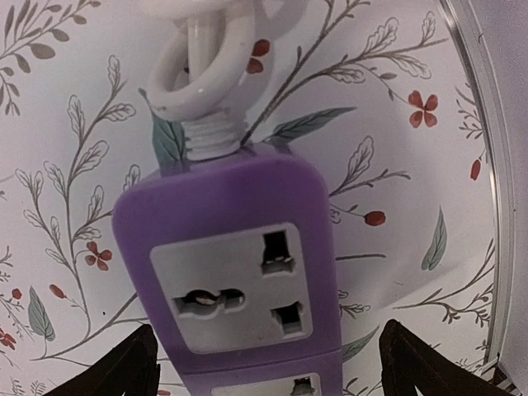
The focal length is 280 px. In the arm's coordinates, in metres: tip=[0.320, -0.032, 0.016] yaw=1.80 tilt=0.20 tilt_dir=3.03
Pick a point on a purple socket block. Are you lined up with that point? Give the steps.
Purple socket block: pixel (248, 190)
Spot straight below the gripper: (268, 341)
Gap right in the picture ≈ -0.004 m
Gap up in the picture ≈ 0.061 m
Picture right, in the arm's axes = (cos(yaw), sin(yaw)) = (cos(1.80), sin(1.80)) = (-0.227, 0.974)
Picture up, in the arm's axes = (-sin(yaw), cos(yaw)) = (-0.974, -0.227)
Move = gap right * picture right + gap up * picture up = -0.004 * (-0.227, 0.974) + 0.061 * (-0.974, -0.227) = (-0.059, -0.018) m
Goal = tip + move = (0.320, -0.032) + (-0.059, -0.018) = (0.261, -0.050) m
Distance to move = sqrt((-0.059)^2 + (-0.018)^2) = 0.062 m
Lined up (within 0.02 m)? 0.062 >= 0.02, so no
